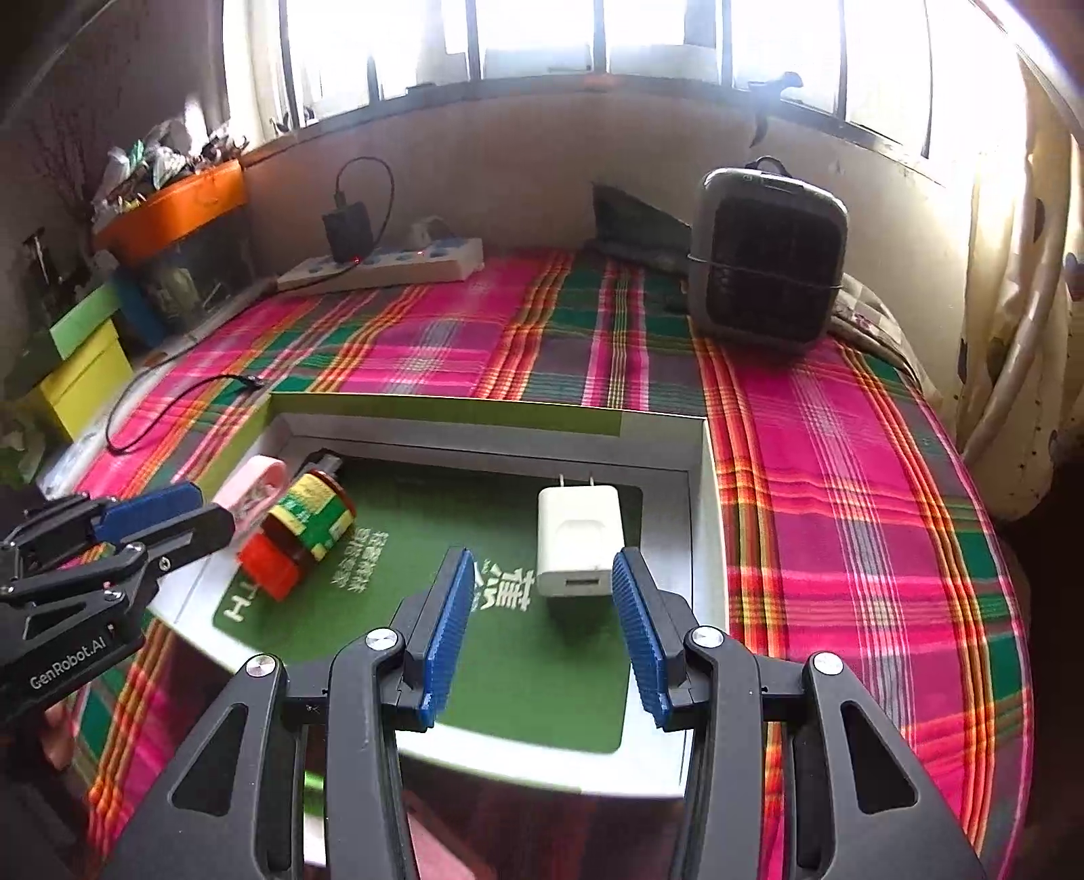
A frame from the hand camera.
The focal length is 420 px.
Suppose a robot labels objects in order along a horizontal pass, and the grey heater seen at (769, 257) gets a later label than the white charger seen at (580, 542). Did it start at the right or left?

left

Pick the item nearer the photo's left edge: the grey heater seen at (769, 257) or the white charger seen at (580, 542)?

the white charger

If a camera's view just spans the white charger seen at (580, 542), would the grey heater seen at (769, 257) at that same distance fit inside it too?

no

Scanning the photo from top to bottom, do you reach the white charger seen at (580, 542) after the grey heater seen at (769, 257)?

yes

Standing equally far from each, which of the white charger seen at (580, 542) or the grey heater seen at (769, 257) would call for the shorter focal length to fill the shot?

the grey heater

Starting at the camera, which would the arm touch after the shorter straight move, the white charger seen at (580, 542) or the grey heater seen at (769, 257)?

the white charger

